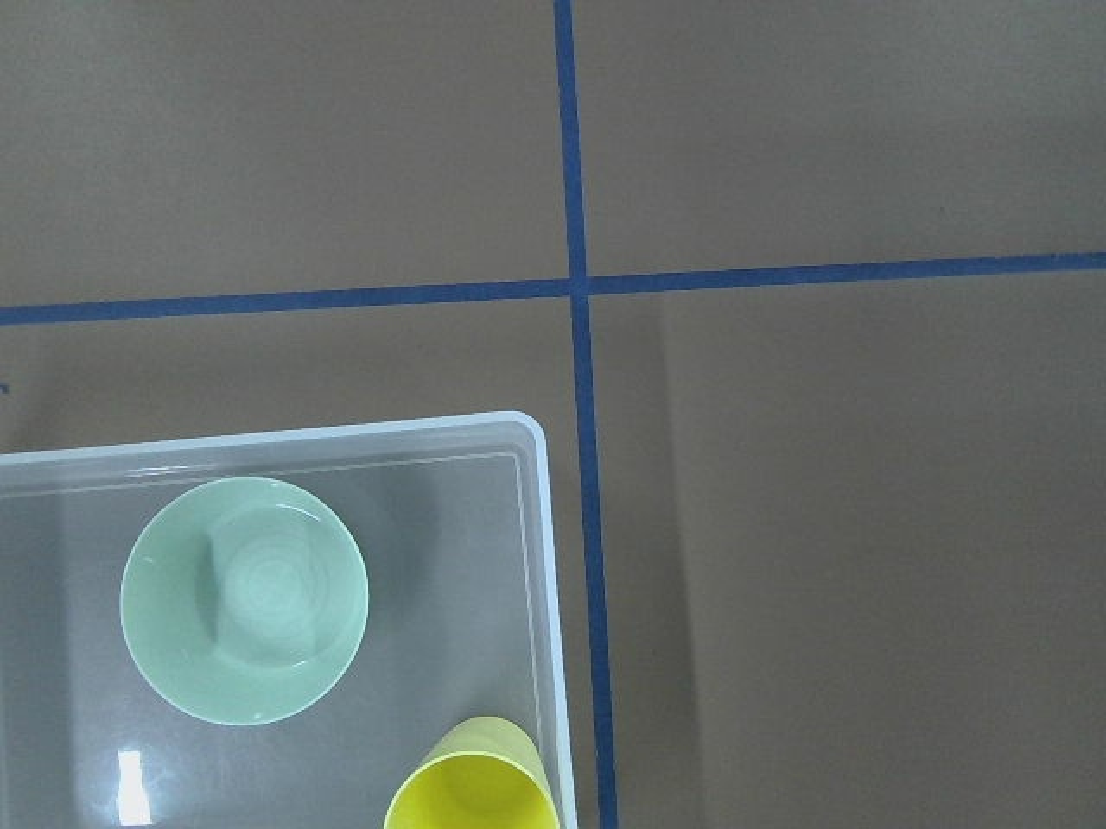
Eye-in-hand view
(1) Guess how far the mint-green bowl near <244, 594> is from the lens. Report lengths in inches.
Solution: 16.9
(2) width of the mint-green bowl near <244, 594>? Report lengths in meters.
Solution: 0.118
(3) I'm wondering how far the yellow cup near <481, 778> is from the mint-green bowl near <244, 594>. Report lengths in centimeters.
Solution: 15.9
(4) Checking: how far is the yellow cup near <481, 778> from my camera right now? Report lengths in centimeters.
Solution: 42.3
